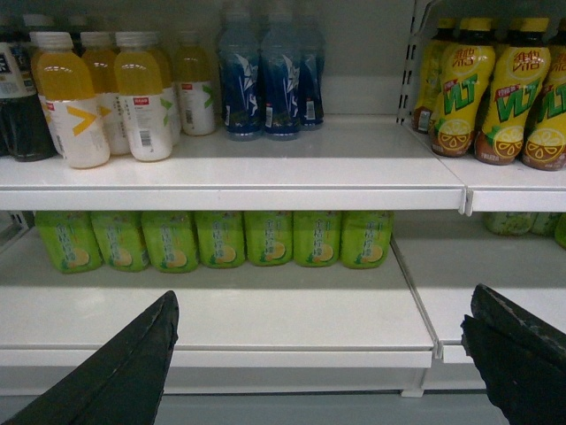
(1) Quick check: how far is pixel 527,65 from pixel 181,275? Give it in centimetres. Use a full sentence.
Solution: A string stretched from pixel 527,65 to pixel 181,275 would measure 68.0 centimetres.
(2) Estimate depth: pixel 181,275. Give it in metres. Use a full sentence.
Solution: From the lens, pixel 181,275 is about 0.719 metres away.
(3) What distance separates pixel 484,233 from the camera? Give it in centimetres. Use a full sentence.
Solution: In camera coordinates, pixel 484,233 has a depth of 86.0 centimetres.
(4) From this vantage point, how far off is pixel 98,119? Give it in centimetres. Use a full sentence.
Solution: From where the picture was taken, pixel 98,119 is about 52.2 centimetres away.
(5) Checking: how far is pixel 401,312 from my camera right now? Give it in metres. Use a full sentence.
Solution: Measured from the camera, pixel 401,312 is 0.639 metres away.
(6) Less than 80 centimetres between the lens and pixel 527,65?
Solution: yep
